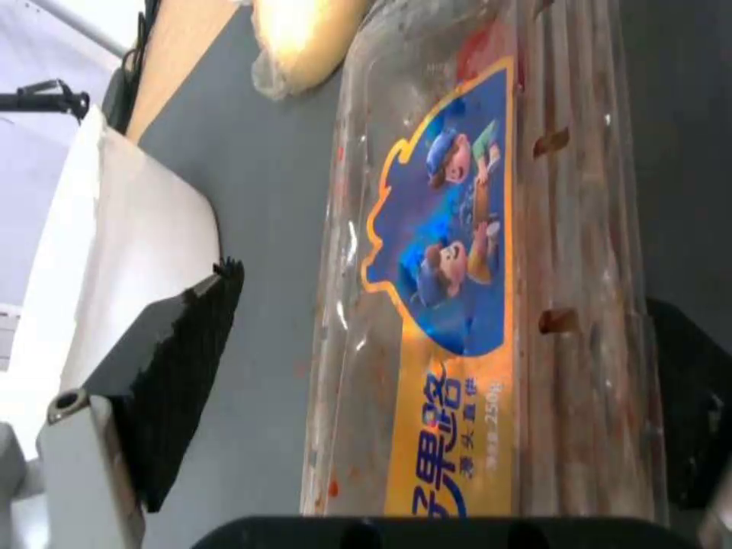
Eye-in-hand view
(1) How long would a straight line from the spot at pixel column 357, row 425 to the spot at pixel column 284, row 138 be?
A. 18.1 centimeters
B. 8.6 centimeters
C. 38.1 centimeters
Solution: A
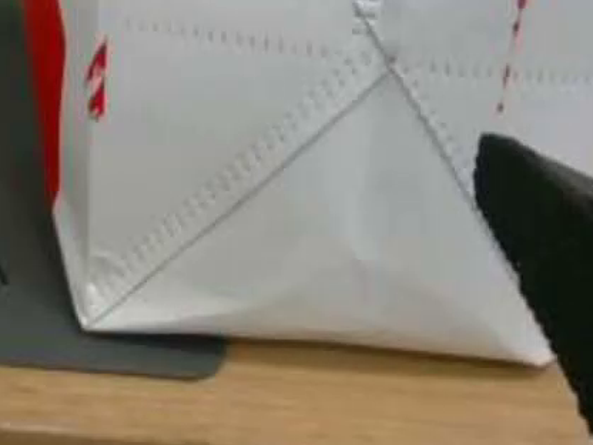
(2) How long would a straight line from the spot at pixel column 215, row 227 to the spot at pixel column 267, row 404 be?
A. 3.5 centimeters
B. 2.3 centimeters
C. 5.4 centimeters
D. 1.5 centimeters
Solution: C
